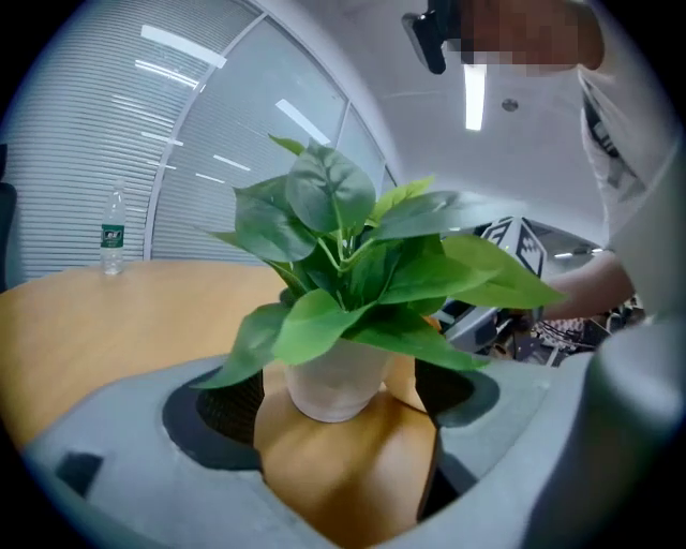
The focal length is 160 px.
Of pixel (333,142) and pixel (384,129), the one nearer the lens is pixel (333,142).
Of pixel (230,209) and pixel (397,183), the one farther from the camera is pixel (397,183).
Comparing pixel (382,123) with pixel (399,179), the object at greater depth is pixel (399,179).
The range from the camera to pixel (228,248) is 0.78 m.
